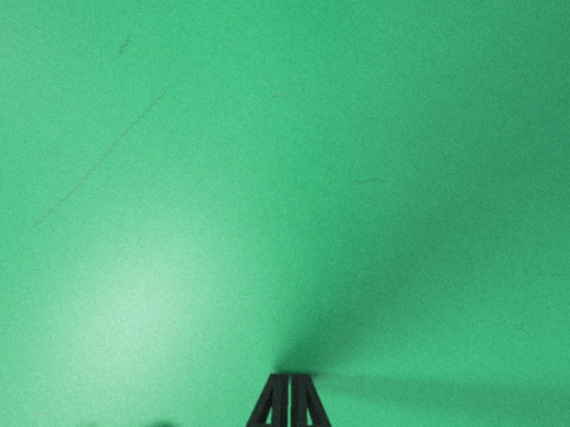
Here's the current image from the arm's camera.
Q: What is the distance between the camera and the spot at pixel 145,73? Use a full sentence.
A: The depth of the spot at pixel 145,73 is 7.7 centimeters.
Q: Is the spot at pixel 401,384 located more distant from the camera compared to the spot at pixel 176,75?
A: yep
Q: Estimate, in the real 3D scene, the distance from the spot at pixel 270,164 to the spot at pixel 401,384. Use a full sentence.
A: As the crow flies, the spot at pixel 270,164 to the spot at pixel 401,384 is 7.5 centimeters.
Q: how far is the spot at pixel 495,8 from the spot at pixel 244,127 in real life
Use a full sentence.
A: A straight line from the spot at pixel 244,127 to the spot at pixel 495,8 would be 5.1 centimeters long.
